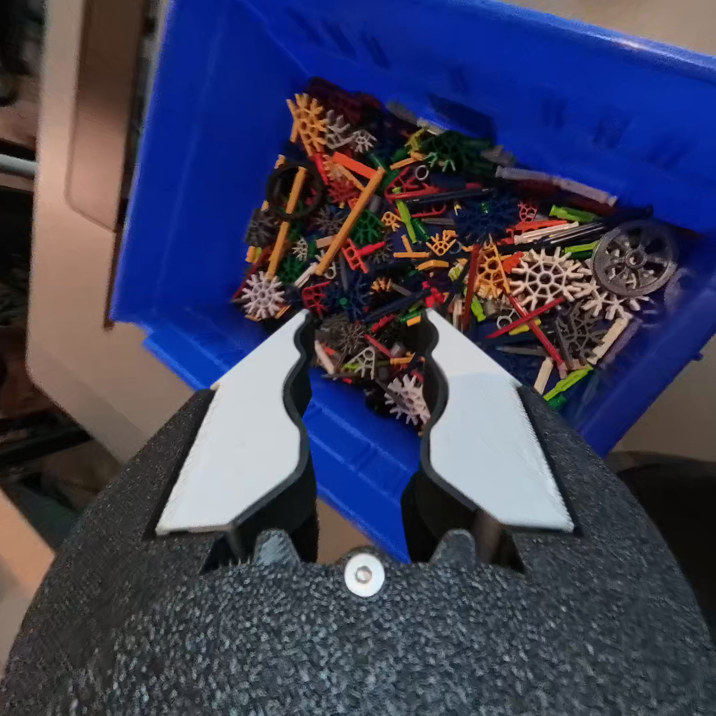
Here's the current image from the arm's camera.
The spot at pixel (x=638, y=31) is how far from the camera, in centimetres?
17 centimetres
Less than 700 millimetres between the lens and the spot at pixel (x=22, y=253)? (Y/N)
N
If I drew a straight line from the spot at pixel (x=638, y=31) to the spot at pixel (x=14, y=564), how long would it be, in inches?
23 inches
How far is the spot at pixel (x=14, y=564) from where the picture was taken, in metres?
0.33 metres
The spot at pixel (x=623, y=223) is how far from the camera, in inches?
7 inches
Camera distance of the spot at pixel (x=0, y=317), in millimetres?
1847 millimetres
